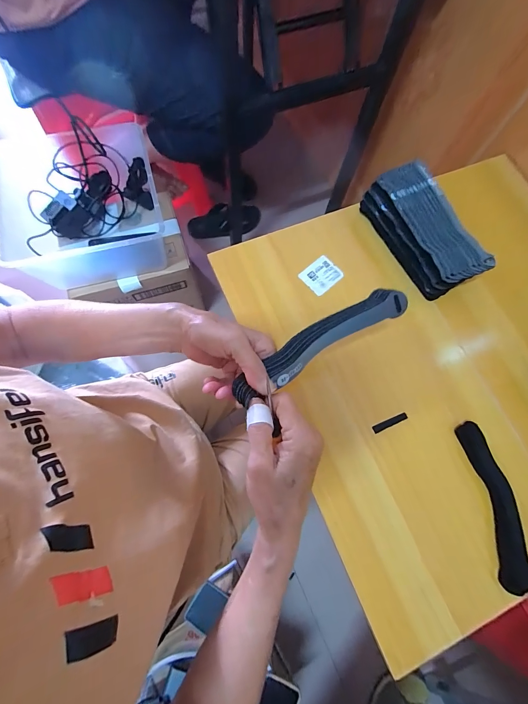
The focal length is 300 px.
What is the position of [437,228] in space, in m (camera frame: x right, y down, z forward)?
(0.258, -0.184, 0.444)

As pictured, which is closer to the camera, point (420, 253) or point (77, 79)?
point (420, 253)

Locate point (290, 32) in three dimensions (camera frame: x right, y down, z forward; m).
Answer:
(0.048, -0.582, 0.545)

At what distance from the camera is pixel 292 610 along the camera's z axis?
2.580ft

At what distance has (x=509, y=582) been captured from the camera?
36.2 centimetres

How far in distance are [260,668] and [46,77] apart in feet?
3.128

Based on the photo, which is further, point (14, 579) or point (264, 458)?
point (264, 458)

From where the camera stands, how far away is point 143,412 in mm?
388

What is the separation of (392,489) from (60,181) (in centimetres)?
93.2

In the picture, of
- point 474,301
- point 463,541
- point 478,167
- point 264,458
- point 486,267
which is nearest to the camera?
point 264,458

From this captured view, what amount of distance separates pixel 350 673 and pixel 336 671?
4.9cm

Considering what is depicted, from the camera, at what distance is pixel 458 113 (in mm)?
638

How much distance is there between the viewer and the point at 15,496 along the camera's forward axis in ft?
0.574

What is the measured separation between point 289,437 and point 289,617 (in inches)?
32.95

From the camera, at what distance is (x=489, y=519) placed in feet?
1.290

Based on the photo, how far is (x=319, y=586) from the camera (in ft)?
2.401

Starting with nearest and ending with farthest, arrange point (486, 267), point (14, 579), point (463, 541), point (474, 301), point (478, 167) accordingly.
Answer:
point (14, 579), point (463, 541), point (486, 267), point (474, 301), point (478, 167)

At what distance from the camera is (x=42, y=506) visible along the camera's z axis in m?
0.185

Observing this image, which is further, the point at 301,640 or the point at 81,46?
the point at 301,640

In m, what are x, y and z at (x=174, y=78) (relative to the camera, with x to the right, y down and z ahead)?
(-0.174, -0.531, 0.582)

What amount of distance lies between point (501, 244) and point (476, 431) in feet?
1.242

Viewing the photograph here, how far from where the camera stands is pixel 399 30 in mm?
597

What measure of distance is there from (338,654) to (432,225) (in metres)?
0.999
